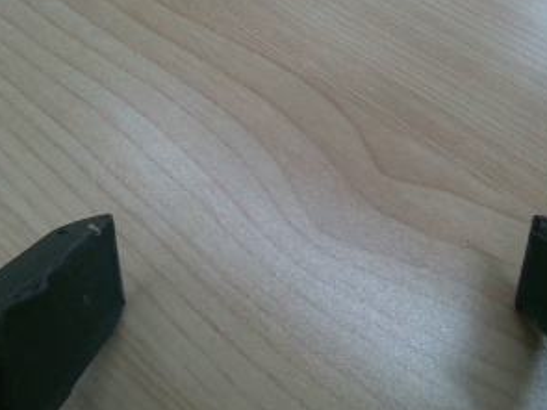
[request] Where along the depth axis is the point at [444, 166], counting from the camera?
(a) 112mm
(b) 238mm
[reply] a
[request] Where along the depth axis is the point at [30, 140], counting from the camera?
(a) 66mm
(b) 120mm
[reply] b
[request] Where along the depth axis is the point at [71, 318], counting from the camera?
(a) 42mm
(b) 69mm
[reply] b
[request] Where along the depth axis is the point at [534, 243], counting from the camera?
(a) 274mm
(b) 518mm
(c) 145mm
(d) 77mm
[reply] d
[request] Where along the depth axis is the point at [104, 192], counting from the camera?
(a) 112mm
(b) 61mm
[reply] a
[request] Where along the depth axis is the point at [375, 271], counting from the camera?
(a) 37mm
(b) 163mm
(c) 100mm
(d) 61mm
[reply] c
